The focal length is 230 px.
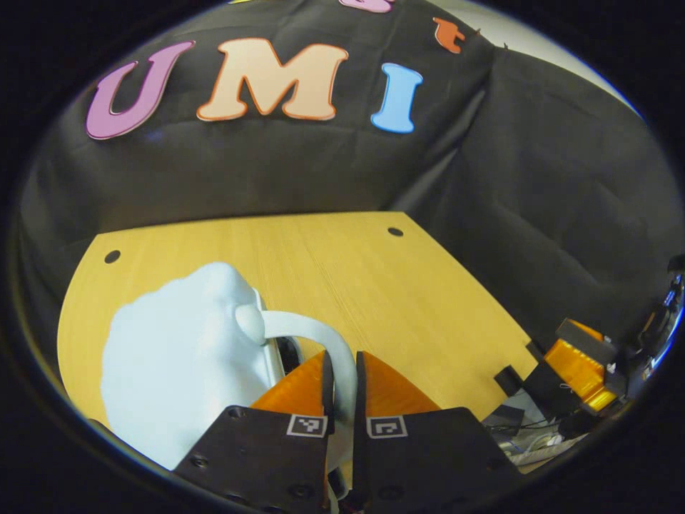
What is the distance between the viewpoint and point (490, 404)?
276mm

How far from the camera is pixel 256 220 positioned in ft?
2.04

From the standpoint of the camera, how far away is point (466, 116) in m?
0.62

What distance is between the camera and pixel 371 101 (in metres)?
0.51

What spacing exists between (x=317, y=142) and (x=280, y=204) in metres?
0.23

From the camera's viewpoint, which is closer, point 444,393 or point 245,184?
point 444,393

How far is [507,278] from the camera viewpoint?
0.79 meters

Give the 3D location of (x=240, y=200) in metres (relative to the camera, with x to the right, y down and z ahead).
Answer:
(-0.283, -0.178, 0.570)

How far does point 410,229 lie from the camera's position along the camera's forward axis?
78.4 centimetres

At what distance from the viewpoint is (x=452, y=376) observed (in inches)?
13.22

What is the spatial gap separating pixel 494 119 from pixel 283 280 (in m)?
0.97

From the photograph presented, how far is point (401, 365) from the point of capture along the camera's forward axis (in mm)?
350

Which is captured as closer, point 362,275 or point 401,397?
point 401,397

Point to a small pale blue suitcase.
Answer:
(178,370)

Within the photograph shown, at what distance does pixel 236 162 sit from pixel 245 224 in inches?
7.88

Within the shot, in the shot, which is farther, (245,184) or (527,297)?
(527,297)

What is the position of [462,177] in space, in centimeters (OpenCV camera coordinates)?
(50.0, -38.3, 81.0)

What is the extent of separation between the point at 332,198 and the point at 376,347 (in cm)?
52.3

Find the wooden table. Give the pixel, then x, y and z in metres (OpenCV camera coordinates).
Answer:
(335, 264), at (-0.016, 0.020, 0.542)
